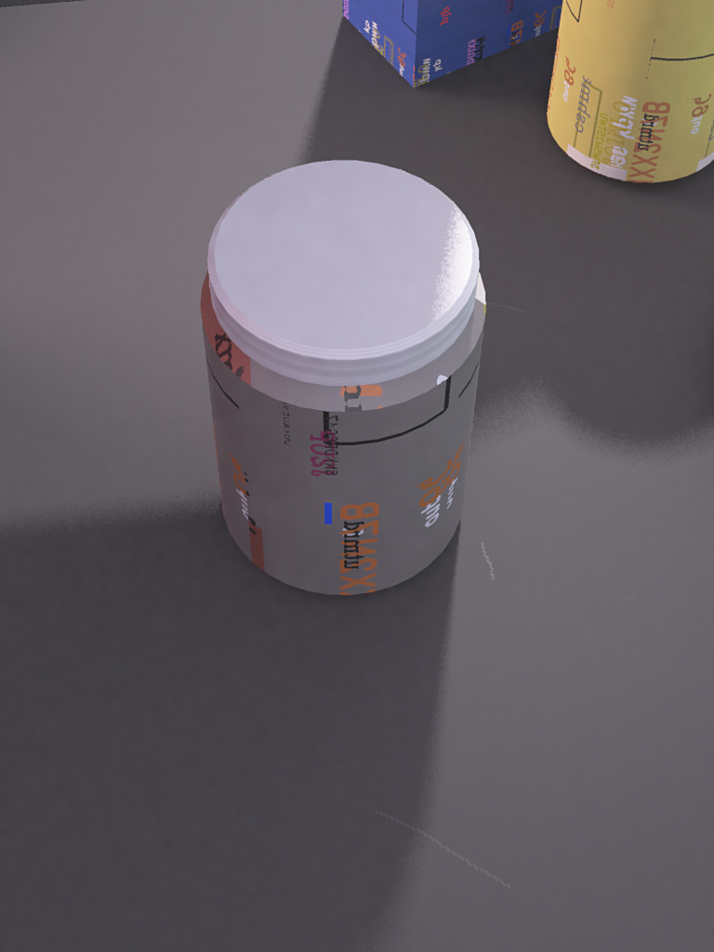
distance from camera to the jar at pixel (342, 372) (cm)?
40.6 centimetres
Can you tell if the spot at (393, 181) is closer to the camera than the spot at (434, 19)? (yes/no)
Yes
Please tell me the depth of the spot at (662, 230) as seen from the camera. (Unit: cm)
59.7 centimetres
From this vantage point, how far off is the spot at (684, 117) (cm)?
57.8 centimetres
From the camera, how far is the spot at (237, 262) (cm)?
41.8 centimetres
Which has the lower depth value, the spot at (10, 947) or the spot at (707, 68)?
The spot at (10, 947)
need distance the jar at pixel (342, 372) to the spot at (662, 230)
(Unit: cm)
23.7 centimetres
